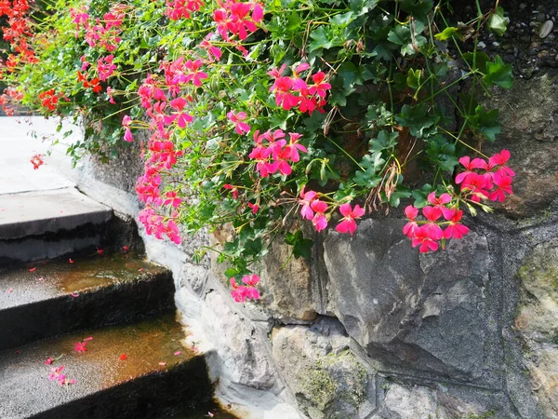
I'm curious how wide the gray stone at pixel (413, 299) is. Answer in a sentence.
I'd say 1.1 ft.

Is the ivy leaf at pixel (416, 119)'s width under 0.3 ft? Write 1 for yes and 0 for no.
1

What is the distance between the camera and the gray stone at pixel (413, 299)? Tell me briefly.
4.1 ft or so.

